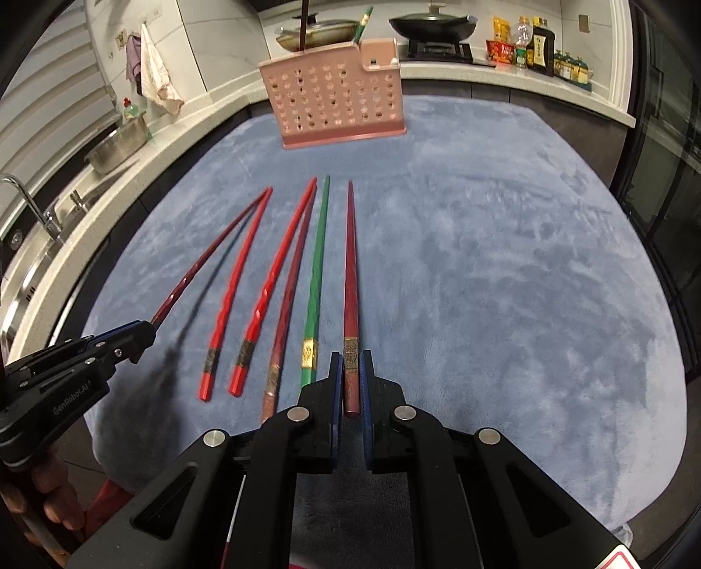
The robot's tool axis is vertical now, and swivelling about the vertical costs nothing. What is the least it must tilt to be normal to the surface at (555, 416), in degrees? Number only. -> 0
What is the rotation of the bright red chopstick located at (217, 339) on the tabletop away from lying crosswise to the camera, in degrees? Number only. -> 74
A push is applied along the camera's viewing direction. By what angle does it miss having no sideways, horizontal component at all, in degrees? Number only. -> 38
